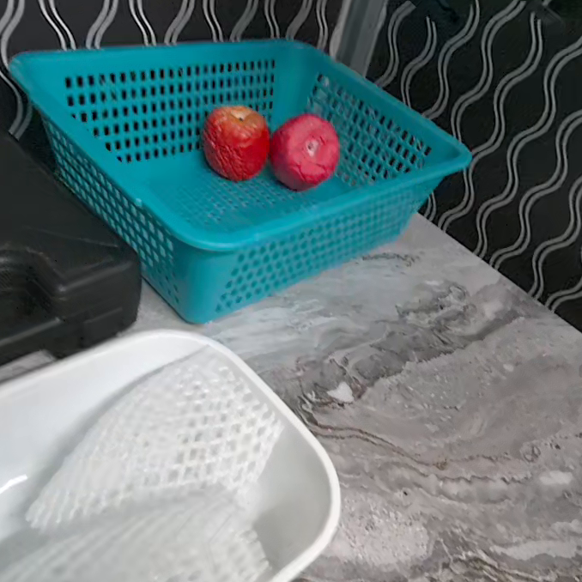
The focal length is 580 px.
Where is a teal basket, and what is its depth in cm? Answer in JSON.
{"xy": [225, 239], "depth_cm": 36.9}
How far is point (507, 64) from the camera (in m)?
0.61
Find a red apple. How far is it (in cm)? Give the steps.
Position in the image: (237, 129)
Edges: (202, 143), (269, 143)
Size in the image = 269 - 202 = 67 px
Actual size: about 6.8 cm
Distance from the camera = focal length * actual size / size in the image = 580 * 6.8 / 67 = 58.9 cm
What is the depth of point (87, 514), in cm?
28.6
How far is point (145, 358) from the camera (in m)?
0.34
